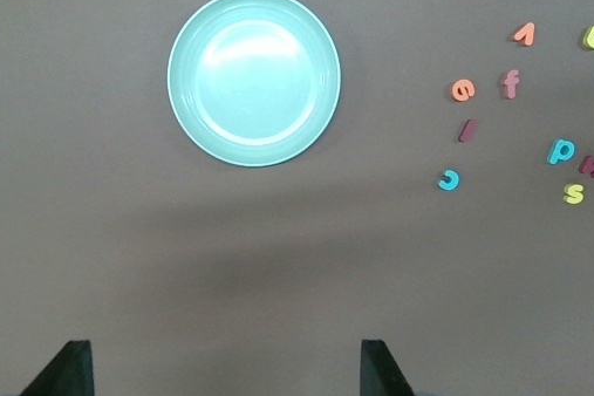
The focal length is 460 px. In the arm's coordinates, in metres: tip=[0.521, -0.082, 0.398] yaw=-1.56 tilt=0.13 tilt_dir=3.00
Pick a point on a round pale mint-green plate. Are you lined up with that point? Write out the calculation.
Round pale mint-green plate: at (254, 74)
Where the gripper would land: (254, 163)
Offset right in the picture ~ 0.002 m
Offset up in the picture ~ 0.103 m
Picture right, in the arm's axes = (cos(yaw), sin(yaw)) = (cos(-1.56), sin(-1.56)) = (0.011, -1.000)
Picture up, in the arm's axes = (-sin(yaw), cos(yaw)) = (1.000, 0.011)
Move = offset right * picture right + offset up * picture up = 0.002 * (0.011, -1.000) + 0.103 * (1.000, 0.011) = (0.103, -0.001) m
Goal = tip + move = (0.521, -0.082) + (0.103, -0.001) = (0.624, -0.083) m
Distance to move = sqrt(0.103**2 + (-0.001)**2) = 0.103 m
Lined up (within 0.02 m)? 0.103 >= 0.02, so no
